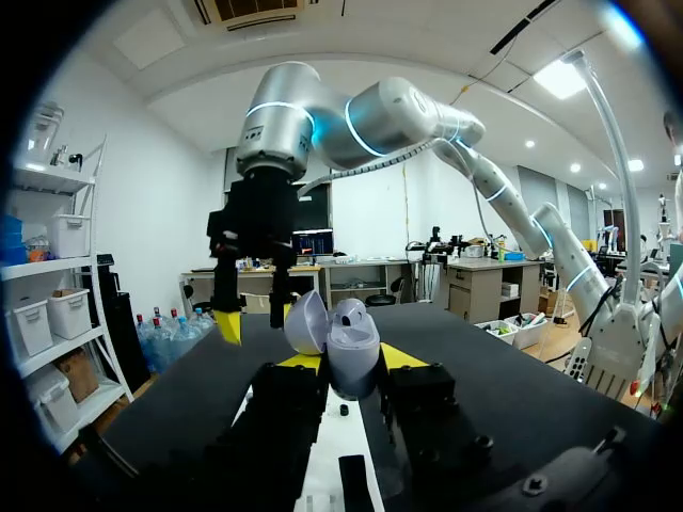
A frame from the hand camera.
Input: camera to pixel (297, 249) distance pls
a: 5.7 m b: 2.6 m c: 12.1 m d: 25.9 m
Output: b
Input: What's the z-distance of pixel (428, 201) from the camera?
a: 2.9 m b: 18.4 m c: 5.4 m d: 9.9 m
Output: a
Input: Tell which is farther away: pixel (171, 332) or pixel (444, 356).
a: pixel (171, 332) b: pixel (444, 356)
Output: a
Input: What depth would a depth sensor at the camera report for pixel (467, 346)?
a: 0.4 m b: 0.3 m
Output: a
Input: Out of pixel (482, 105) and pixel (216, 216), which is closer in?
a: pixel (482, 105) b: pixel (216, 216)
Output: b
